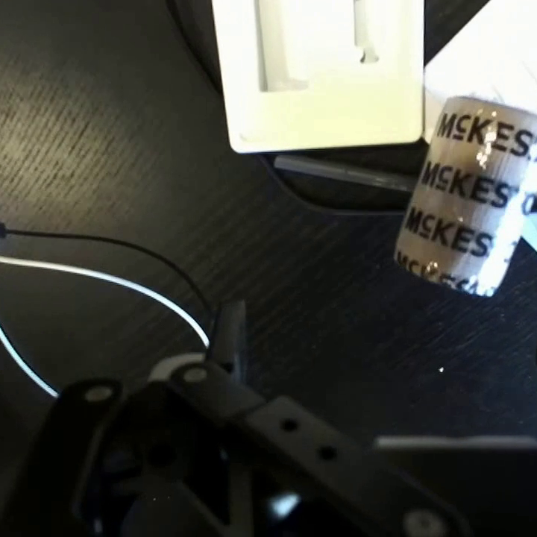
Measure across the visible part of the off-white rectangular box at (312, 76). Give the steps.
Real size ≈ 9.1 cm
Opposite edges: (221, 76), (423, 76)
Size in pixels = 423 − 221 = 202 px
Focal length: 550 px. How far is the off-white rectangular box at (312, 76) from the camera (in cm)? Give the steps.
Distance = focal length × real size / size in pixels = 550 × 9.1 / 202 = 24.8 cm
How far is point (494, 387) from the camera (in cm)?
32.8
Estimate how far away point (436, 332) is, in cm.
31.8
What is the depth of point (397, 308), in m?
0.32
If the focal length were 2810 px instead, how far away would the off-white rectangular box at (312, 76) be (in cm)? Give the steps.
Distance = focal length × real size / size in pixels = 2810 × 9.1 / 202 = 126.6 cm
